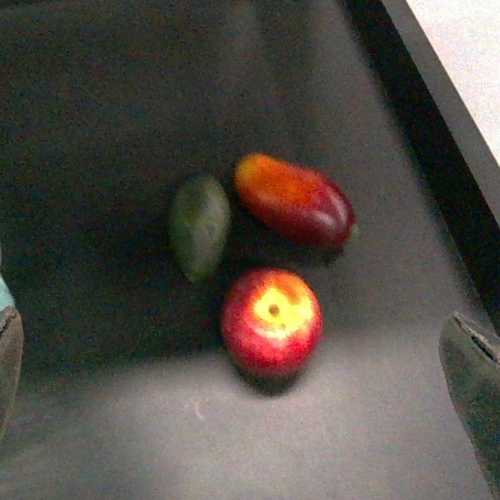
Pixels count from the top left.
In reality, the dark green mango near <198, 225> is 55 millimetres wide.
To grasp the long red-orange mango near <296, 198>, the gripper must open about 64 millimetres.
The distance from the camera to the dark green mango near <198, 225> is 440 millimetres.
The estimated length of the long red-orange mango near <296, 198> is 113 millimetres.
